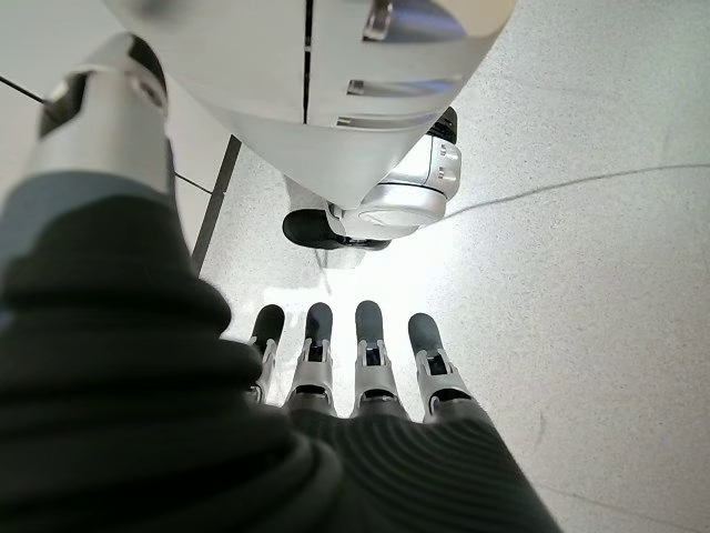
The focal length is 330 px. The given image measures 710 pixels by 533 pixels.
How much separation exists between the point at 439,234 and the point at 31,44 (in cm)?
52.9

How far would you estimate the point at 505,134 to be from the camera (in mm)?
565

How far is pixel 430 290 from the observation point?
558mm

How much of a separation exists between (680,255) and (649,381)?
0.739 feet

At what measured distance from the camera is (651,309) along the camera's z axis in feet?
1.839

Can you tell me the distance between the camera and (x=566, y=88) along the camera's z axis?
22.25 inches

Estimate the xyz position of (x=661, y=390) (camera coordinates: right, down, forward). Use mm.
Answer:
(577, 207, 554)

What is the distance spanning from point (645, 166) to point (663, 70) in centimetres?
17.7

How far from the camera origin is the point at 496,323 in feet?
1.840

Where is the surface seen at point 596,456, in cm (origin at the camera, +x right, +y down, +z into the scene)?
(45.8, 31.8, 55.3)

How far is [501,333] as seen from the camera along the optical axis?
56.1 centimetres

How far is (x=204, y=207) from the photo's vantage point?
1.575ft

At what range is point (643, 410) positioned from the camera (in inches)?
21.83

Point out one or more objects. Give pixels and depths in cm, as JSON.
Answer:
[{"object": "pale speckled floor", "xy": [599, 222], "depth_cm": 56.7}]

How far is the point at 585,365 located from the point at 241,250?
2.019 feet
